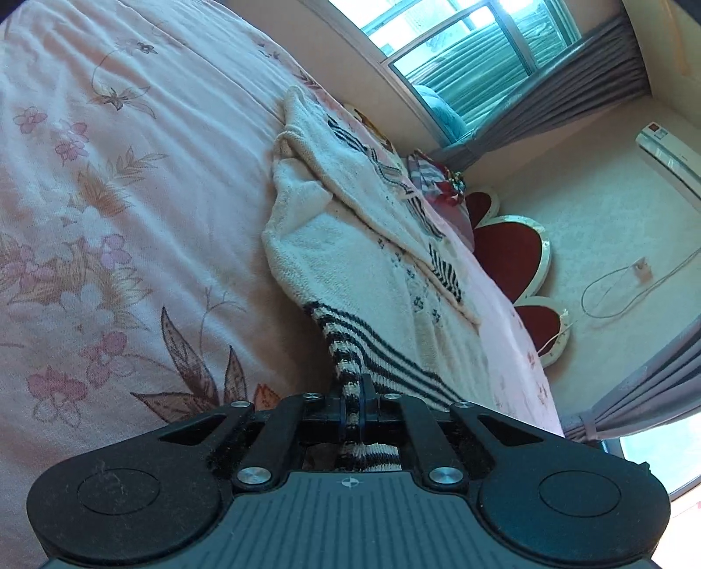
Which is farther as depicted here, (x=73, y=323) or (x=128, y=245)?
(x=128, y=245)

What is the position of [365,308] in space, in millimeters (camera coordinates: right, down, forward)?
(10, 4, 213)

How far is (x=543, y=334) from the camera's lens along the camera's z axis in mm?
1517

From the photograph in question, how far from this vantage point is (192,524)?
0.04 m

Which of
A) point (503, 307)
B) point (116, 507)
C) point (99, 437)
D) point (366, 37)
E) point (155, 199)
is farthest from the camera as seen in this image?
point (366, 37)

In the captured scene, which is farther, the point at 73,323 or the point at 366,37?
the point at 366,37

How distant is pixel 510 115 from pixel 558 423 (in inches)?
78.19

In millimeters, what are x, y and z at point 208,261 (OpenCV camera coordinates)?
(-73, -21, 156)

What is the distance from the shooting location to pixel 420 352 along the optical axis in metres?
0.28

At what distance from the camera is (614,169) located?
5.136 feet

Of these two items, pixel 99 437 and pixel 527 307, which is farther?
pixel 527 307

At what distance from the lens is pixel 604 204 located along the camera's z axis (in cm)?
156.1

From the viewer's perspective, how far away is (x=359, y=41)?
5.072 feet

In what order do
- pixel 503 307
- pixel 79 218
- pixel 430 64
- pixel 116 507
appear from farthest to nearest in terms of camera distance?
pixel 430 64, pixel 503 307, pixel 79 218, pixel 116 507

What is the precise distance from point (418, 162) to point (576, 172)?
120.4 cm

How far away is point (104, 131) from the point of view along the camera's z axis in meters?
0.12

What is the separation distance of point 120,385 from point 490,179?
2678mm

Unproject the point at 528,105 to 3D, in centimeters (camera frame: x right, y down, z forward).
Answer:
(125.1, -138.7, 173.5)

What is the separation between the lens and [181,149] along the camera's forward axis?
171mm

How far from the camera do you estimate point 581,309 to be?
1466mm

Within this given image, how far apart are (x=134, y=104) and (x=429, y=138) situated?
2.32 m

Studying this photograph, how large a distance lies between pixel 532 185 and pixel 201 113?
97.68 inches

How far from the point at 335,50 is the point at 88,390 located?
215.6cm
